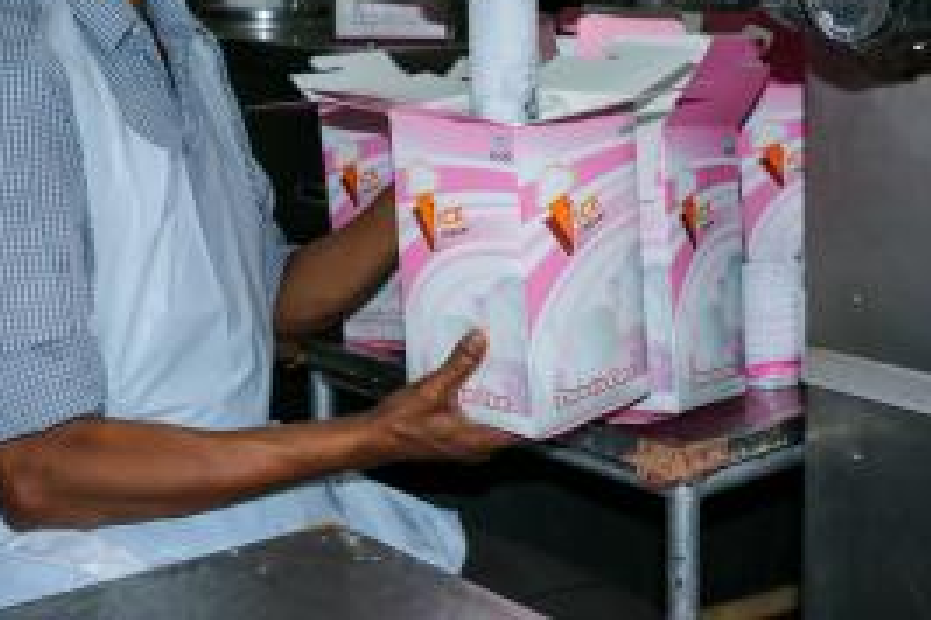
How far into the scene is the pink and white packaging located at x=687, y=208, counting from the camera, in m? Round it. Approx. 2.2 m.
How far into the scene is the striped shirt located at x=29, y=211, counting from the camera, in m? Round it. Approx. 2.0 m.
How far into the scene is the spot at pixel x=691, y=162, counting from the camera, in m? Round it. Approx. 2.2 m.
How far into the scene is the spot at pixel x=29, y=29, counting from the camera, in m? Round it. Approx. 2.1 m.
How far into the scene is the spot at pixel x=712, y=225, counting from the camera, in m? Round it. Approx. 2.2 m.
